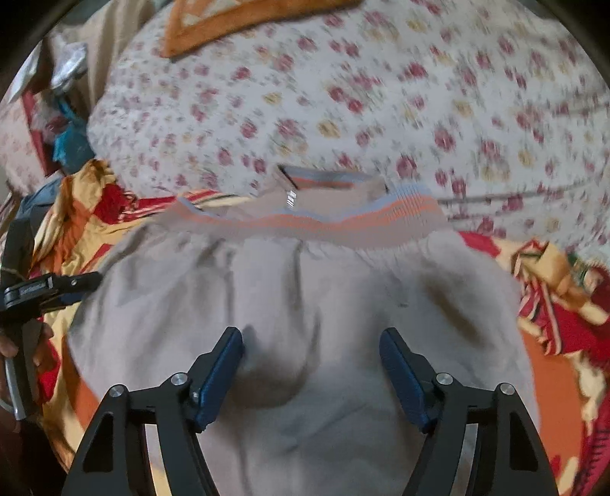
- Which one is deeper in the image, the point at (450, 243) or the point at (464, 356)?
- The point at (450, 243)
- Guess how far the point at (318, 197) is from the lens.
- ~9.4 inches
- How far away does the point at (299, 368) sit from the point where this was shot?
- ~4.7 inches
- From where this photo was taken, how far away is the point at (196, 271)?
- ~6.4 inches
- Distance of the point at (299, 368) relative to the point at (450, 243)?
- ~5.5 inches
- Which is the closer of the two, the point at (396, 284) or the point at (227, 78)?
- The point at (396, 284)
- If I drew a straight line from the point at (196, 271) to the point at (464, 356), how long would it be?
- ~7.7 inches
- Determine the distance from the point at (227, 78) to the point at (396, 284).
- ~15.3 inches
